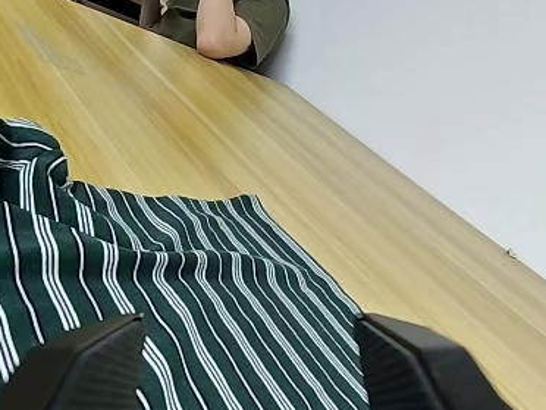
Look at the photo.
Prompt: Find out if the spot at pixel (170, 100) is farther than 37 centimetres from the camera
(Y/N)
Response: Y

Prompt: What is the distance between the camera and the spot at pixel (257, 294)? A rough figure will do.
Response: about 33 centimetres

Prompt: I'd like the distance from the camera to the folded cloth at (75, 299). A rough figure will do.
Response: about 24 centimetres

